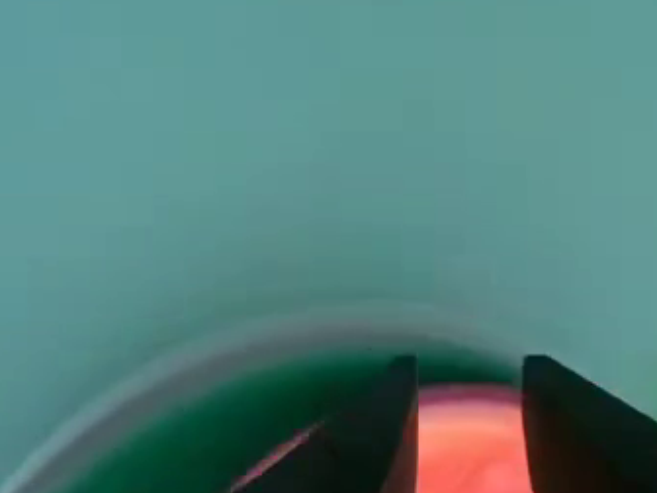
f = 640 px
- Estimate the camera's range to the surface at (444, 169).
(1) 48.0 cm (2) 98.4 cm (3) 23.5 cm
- 3
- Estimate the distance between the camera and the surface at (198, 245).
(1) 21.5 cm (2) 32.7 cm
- 1
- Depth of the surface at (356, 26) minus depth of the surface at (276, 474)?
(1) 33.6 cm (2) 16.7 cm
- 2
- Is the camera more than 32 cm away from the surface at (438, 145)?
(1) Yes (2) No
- 2
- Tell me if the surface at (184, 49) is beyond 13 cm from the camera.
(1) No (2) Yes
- 2
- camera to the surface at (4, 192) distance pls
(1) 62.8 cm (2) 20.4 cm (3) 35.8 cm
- 2
